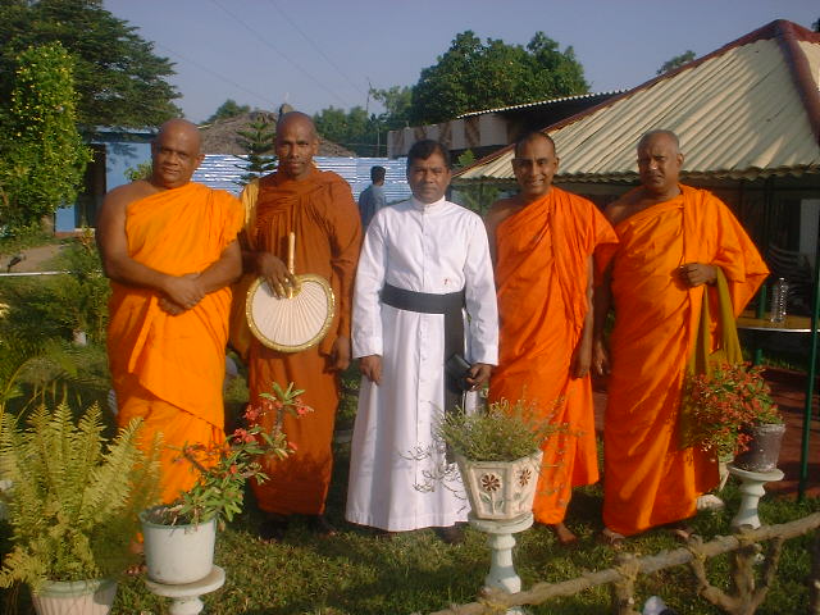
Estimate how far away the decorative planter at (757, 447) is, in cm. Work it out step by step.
Opposite edges: (734, 466), (784, 424)
True size ≈ 32.4 cm
Apparent size = √((784 - 734)² + (466 - 424)²) = 65 px
Focal length ≈ 790 px
Distance from the camera = focal length · true size / apparent size = 790 · 32.4 / 65 = 393.8 cm
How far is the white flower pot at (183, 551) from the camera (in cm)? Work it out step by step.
Opposite edges: (164, 507), (164, 584)
True size ≈ 25.4 cm
Apparent size = 584 - 507 = 77 px
Distance from the camera = focal length · true size / apparent size = 790 · 25.4 / 77 = 260.6 cm
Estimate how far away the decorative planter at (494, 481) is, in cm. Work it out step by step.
Opposite edges: (457, 463), (541, 463)
True size ≈ 31.0 cm
Apparent size = 541 - 457 = 84 px
Distance from the camera = focal length · true size / apparent size = 790 · 31.0 / 84 = 291.5 cm
